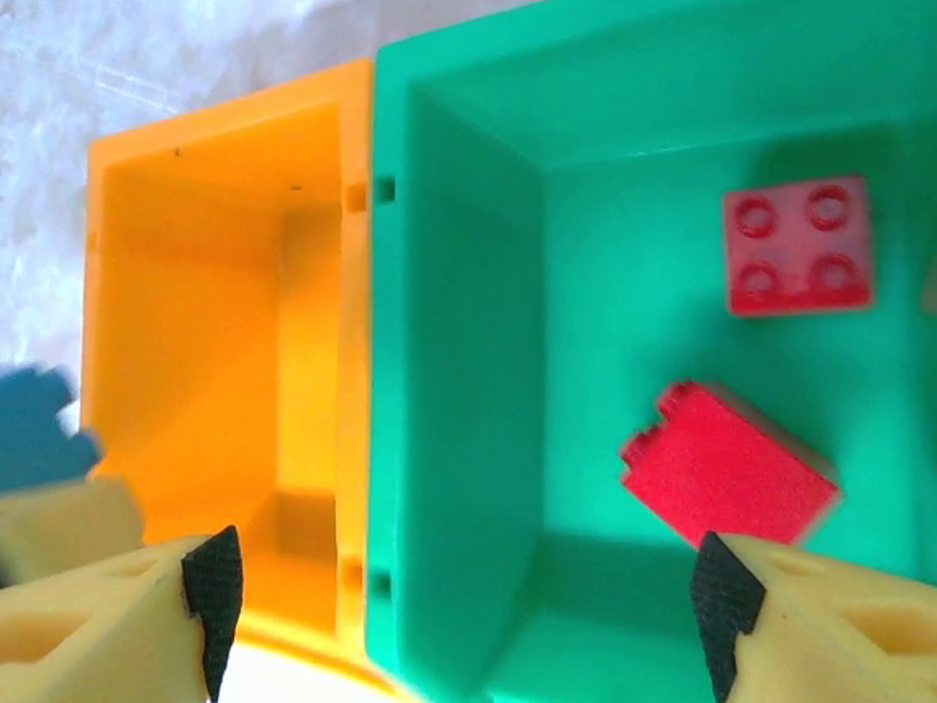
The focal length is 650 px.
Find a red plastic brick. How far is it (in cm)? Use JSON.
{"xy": [796, 235], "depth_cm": 15.5}
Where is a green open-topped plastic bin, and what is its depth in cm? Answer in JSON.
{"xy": [564, 140], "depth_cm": 18.5}
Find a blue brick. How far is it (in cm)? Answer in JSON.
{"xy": [4, 439], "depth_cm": 14.1}
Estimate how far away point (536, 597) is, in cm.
20.0
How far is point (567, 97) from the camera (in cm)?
15.5
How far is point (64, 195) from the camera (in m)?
0.368
